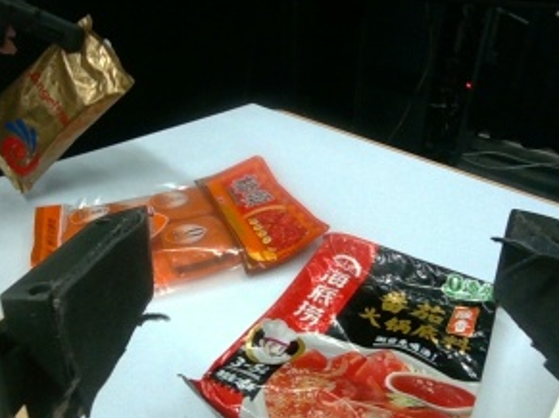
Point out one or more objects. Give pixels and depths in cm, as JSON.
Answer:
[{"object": "shiny gold foil packet", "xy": [50, 102], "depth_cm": 43.7}, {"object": "red-black soup pouch", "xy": [356, 355], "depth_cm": 26.9}]

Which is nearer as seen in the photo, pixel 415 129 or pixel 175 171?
pixel 175 171

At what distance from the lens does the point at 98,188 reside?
0.502 m

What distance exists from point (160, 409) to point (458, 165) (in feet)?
6.303

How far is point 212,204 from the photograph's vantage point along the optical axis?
445mm

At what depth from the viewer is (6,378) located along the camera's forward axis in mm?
59

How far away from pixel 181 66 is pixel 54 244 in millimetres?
1130

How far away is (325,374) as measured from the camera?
0.802ft

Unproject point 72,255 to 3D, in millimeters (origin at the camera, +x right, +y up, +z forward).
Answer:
(-36, -8, 72)

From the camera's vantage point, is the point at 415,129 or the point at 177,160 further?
the point at 415,129

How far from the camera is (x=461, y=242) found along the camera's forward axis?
40.8cm

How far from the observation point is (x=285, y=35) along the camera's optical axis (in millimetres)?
1562

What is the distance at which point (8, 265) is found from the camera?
1.252 ft

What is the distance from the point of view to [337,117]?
1.699m

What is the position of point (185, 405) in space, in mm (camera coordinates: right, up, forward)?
(-60, -125, 263)

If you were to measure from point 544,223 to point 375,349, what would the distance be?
0.699 feet

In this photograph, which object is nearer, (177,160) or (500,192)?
(500,192)

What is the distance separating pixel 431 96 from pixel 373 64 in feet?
0.977
